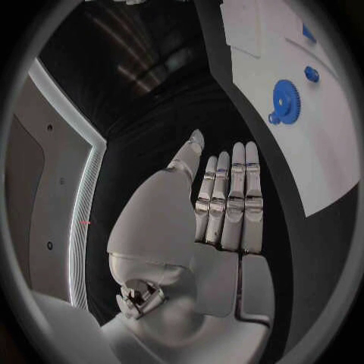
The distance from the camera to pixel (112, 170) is 1.24 m.
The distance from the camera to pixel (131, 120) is 1.39 m.
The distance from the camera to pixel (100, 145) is 1.42 m.
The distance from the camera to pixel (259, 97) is 0.18 m.
